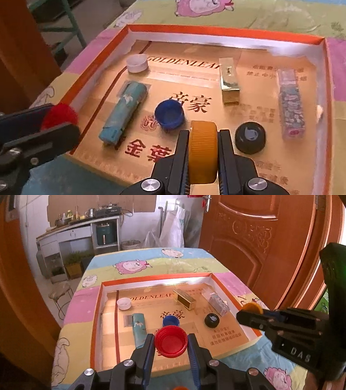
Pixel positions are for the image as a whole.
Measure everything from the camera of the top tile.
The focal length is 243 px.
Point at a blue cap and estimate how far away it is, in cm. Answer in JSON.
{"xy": [170, 113], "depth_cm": 24.7}
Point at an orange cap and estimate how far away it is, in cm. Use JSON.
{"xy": [204, 152], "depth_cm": 9.8}
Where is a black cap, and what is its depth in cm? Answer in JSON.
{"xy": [250, 138], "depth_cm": 21.2}
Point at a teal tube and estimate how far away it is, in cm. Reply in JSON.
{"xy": [123, 111], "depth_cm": 25.7}
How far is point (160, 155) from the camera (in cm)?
22.6
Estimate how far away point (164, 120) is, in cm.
24.4
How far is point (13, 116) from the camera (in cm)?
12.8
